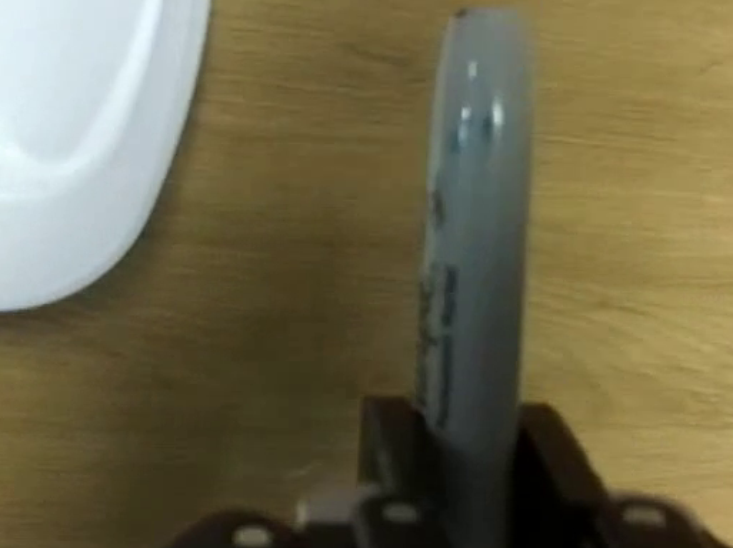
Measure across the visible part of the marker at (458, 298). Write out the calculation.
True size ≈ 1.5 cm
Edge pixels: (420, 297), (521, 302)
Size in the image = √((521 - 420)² + (302 - 297)²) = 101 px
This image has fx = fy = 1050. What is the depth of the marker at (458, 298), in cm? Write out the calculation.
Depth = focal length · true size / size in the image = 1050 · 1.5 / 101 = 15.6 cm
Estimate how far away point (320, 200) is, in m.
0.356
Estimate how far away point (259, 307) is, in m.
0.374
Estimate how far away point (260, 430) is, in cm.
39.9
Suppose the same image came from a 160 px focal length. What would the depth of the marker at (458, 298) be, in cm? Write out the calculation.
Depth = focal length · true size / size in the image = 160 · 1.5 / 101 = 2.4 cm
